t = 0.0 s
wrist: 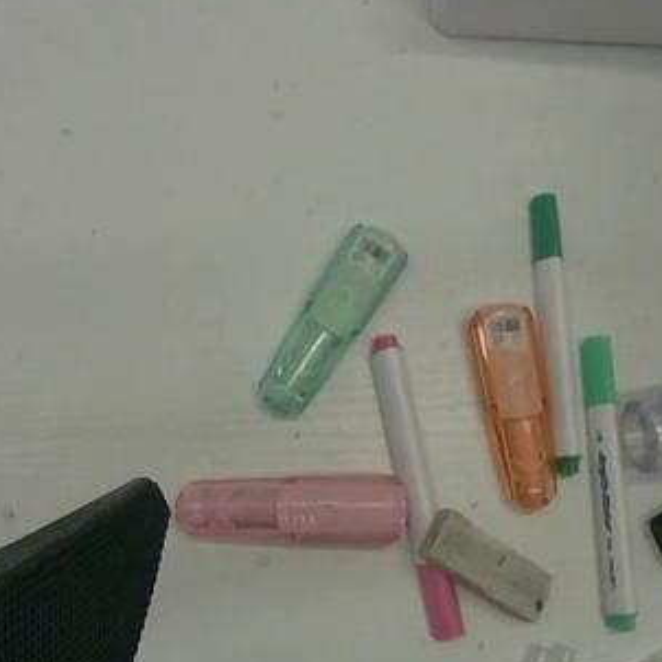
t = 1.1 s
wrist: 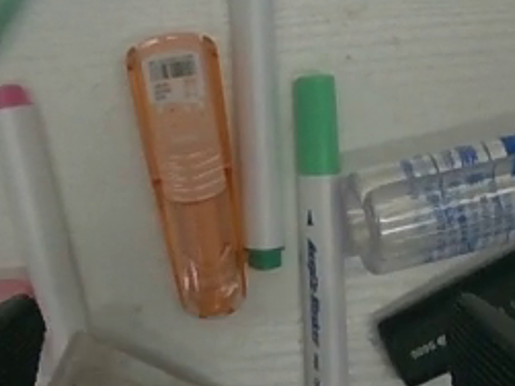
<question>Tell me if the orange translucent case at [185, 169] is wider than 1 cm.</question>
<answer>Yes.</answer>
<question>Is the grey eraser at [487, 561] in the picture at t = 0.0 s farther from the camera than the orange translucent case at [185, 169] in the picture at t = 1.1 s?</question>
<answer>Yes.</answer>
